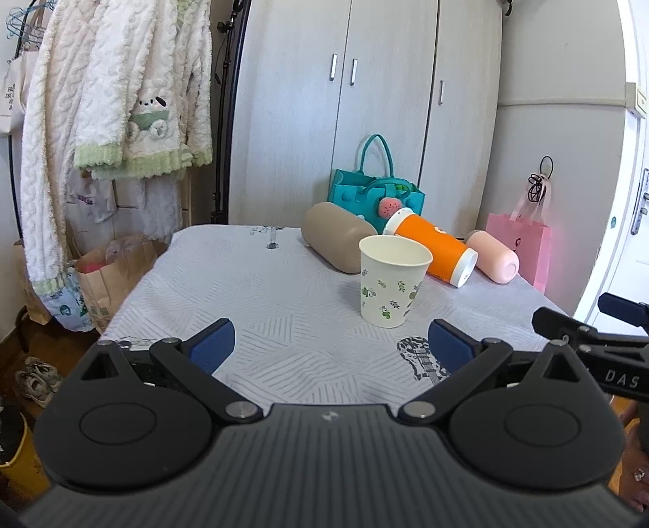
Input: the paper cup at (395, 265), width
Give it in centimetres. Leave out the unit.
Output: 6.0
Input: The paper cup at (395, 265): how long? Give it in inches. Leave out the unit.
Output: 3.8
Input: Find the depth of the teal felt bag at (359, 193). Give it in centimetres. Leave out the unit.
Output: 87.8
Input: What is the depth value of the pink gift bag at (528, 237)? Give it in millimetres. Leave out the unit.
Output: 855
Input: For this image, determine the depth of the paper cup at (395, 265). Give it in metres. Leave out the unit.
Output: 0.268
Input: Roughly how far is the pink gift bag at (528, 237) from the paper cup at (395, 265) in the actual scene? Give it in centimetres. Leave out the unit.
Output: 85.1
